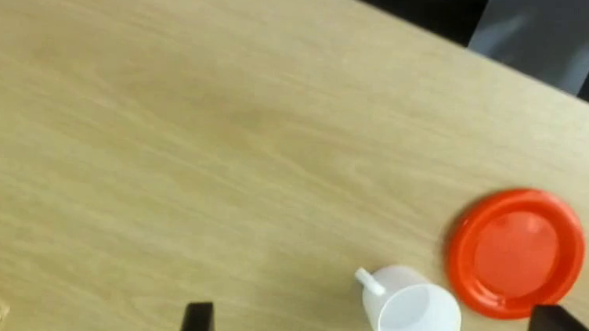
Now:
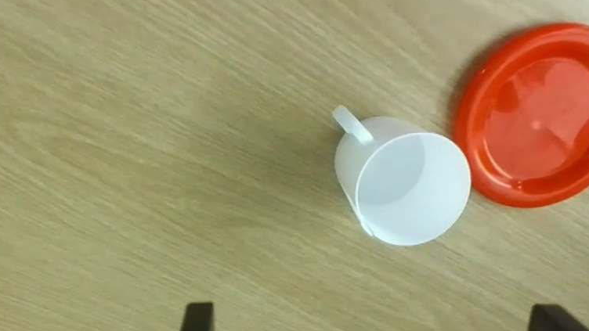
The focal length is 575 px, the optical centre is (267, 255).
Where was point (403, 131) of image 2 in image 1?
[407, 281]
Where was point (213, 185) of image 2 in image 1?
[274, 326]
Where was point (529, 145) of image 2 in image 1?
[508, 272]
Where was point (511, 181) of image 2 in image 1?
[500, 300]
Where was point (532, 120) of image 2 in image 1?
[508, 254]
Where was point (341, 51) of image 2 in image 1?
[357, 224]
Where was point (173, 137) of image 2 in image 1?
[243, 296]
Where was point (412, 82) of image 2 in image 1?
[411, 239]
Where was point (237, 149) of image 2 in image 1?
[290, 299]
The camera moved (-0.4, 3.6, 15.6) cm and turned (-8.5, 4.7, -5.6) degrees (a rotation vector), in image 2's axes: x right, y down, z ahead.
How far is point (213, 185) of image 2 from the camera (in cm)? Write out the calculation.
Match in image 1: (274, 326)
Lens distortion: small
With the camera's turn undone = (274, 326) rotated by (8.5, -4.7, 5.6) degrees = (224, 239)
Disparity in y = 239 - 185 = 54 px
Pixels from centre = 239 - 255 = -16 px
Depth = (focal length × move down - pixels from centre × move ahead) / disparity = (575 × 3.6 - (-16) × 15.6) / 54 = (2070 - (-249.6)) / 54 = 2319.6 / 54 = 43.0 cm
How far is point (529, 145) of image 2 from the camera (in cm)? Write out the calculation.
Match in image 1: (508, 272)
Lens distortion: small
With the camera's turn undone = (508, 272) rotated by (8.5, -4.7, 5.6) degrees = (456, 208)
Disparity in x = 456 - 529 = -73 px
Pixels from centre = 456 - 267 = 189 px
Depth = (focal length × move right - pixels from centre × move ahead) / disparity = (575 × (-0.4) - 189 × 15.6) / (-73) = (-230 - 2948.4) / (-73) = -3178.4 / (-73) = 43.5 cm
